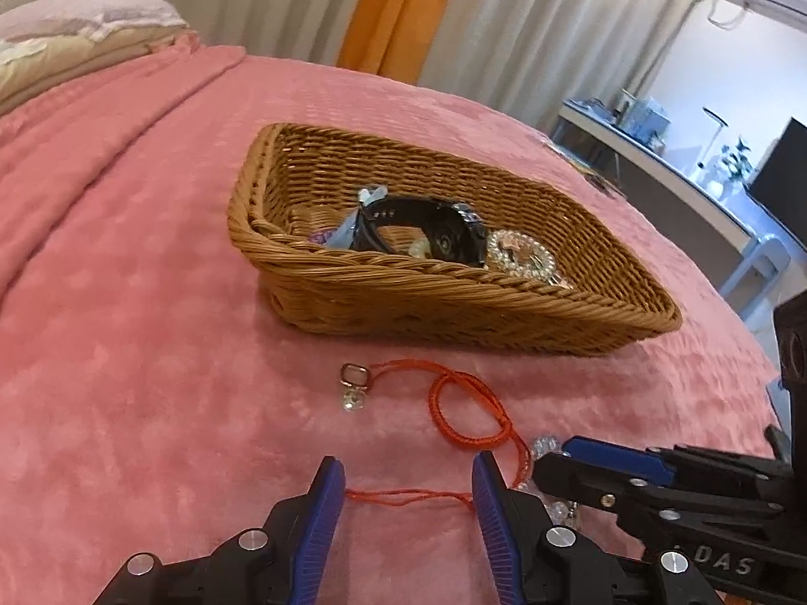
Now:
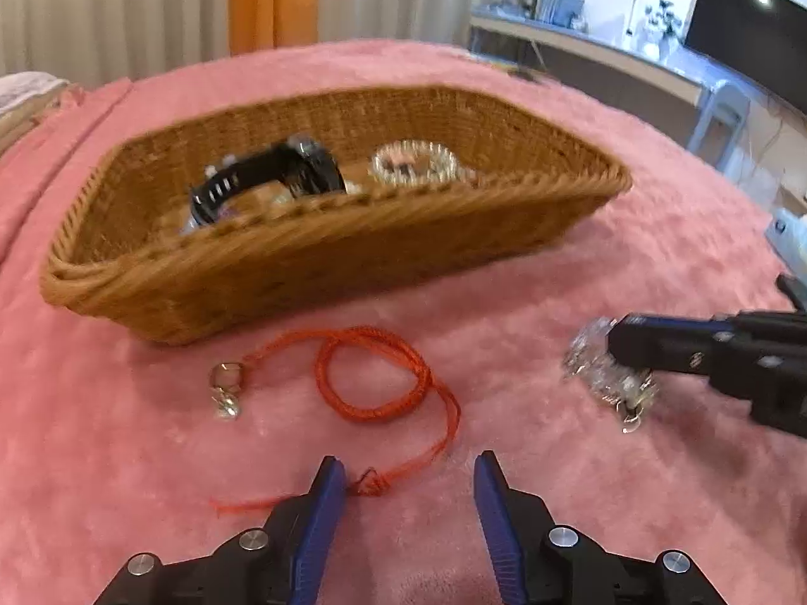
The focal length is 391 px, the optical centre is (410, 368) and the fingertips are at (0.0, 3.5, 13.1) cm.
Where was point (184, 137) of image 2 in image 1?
[333, 145]
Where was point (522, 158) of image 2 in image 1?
[597, 276]
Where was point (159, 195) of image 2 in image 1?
[293, 186]
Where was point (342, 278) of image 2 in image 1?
[457, 331]
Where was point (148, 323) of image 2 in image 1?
[298, 304]
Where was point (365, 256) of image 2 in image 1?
[483, 322]
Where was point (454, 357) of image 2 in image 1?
[526, 419]
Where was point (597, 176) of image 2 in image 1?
[658, 313]
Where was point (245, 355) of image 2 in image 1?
[371, 364]
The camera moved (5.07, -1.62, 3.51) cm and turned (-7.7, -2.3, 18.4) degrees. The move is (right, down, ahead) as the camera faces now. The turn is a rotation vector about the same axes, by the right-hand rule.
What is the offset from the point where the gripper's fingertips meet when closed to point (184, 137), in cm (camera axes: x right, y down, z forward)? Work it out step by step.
Same point in image 1: (333, 145)
Lens distortion: too large to triangulate
Depth by eye ≈ 19.2 cm
Right of the camera ≈ -15.0 cm
Down from the camera ≈ -15.3 cm
From the fingertips = (right, down, depth) - fingertips = (-15.0, -15.3, 19.2) - (0.0, 3.5, 13.1) = (-15.0, -18.8, 6.1) cm
Between the fingers? no
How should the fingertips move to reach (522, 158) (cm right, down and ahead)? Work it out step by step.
Same point in image 1: (597, 276)
Lens distortion: too large to triangulate
Depth by eye ≈ 23.4 cm
Right of the camera ≈ 7.7 cm
Down from the camera ≈ -14.5 cm
From the fingertips = (right, down, depth) - fingertips = (7.7, -14.5, 23.4) - (0.0, 3.5, 13.1) = (7.7, -18.0, 10.3) cm
Between the fingers? no
